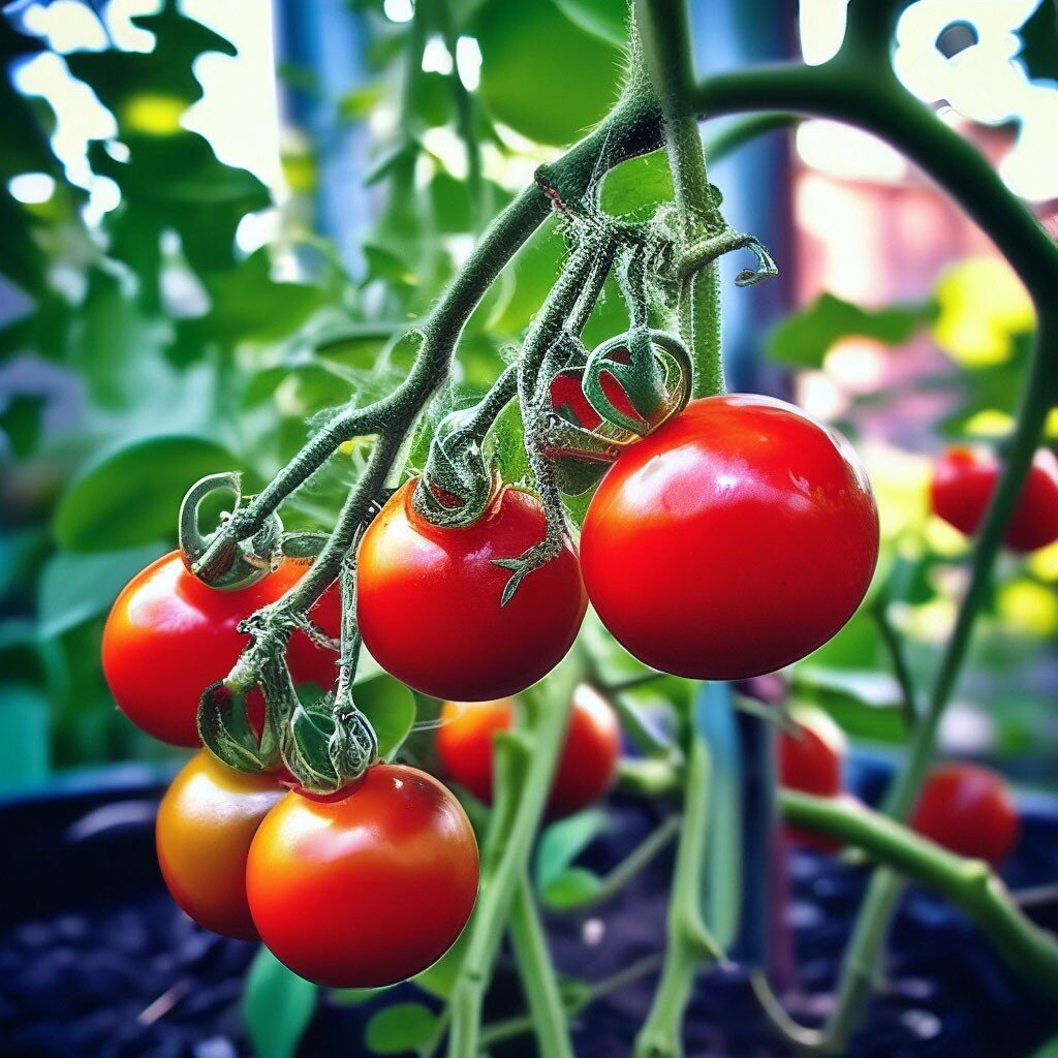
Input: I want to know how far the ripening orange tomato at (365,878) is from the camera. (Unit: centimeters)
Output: 24 centimeters
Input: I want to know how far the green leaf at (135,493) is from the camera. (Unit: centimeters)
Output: 38 centimeters
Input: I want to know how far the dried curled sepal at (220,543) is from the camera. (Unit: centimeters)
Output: 25 centimeters
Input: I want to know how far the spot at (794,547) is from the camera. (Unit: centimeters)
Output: 22 centimeters
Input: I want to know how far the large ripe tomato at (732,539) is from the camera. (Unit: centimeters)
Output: 22 centimeters
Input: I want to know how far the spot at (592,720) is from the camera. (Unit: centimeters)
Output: 41 centimeters
